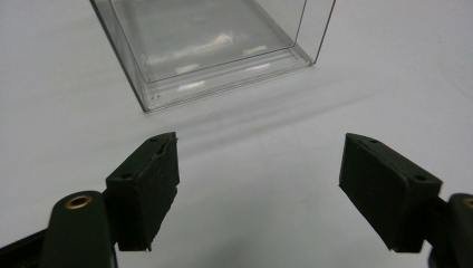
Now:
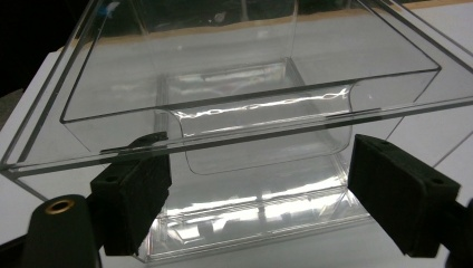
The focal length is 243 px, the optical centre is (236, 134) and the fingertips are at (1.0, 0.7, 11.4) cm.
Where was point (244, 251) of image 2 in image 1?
[223, 94]
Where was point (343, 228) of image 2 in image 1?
[291, 74]
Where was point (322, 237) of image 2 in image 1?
[278, 79]
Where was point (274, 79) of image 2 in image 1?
out of view
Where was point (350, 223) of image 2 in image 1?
[297, 69]
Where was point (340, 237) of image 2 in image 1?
[291, 77]
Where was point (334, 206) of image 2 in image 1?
[284, 61]
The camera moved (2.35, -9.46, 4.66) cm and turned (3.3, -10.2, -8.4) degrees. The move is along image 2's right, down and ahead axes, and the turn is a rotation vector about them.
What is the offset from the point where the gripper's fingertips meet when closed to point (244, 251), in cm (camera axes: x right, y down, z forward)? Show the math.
In image 1: (223, 94)
Lens distortion: small
Without the rotation = (223, 94) rotated by (-3.3, 10.2, 8.4) degrees = (271, 110)
Parallax in y = 110 - 251 = -141 px
Pixels from centre = 110 - 134 = -24 px
Depth = (focal length * move down - pixels from centre * move ahead) / parallax = (243 * (-9.46) - (-24) * 4.66) / (-141) = (-2298.78 - (-111.84)) / (-141) = -2186.94 / (-141) = 15.5 cm
Right of the camera = (x - centre x) * depth / focal length = (244 - 236) * 15.5 / 243 = 0.5 cm
Down from the camera = (y - centre y) * depth / focal length = (251 - 134) * 15.5 / 243 = 7.5 cm
Offset = (right, down, depth) - fingertips = (0.5, 7.5, 15.5) - (1.0, 0.7, 11.4) = (-0.5, 6.8, 4.1) cm
Between the fingers? no
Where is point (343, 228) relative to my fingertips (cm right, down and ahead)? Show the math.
In image 1: (291, 74)
Lens distortion: small
Without the rotation = (291, 74) rotated by (-3.3, 10.2, 8.4) degrees = (346, 98)
Parallax in y = 98 - 228 = -130 px
Pixels from centre = 98 - 134 = -36 px
Depth = (focal length * move down - pixels from centre * move ahead) / parallax = (243 * (-9.46) - (-36) * 4.66) / (-130) = (-2298.78 - (-167.76)) / (-130) = -2131.02 / (-130) = 16.4 cm
Right of the camera = (x - centre x) * depth / focal length = (343 - 236) * 16.4 / 243 = 7.2 cm
Down from the camera = (y - centre y) * depth / focal length = (228 - 134) * 16.4 / 243 = 6.3 cm
Offset = (right, down, depth) - fingertips = (7.2, 6.3, 16.4) - (1.0, 0.7, 11.4) = (6.2, 5.6, 5.0) cm
Between the fingers? no
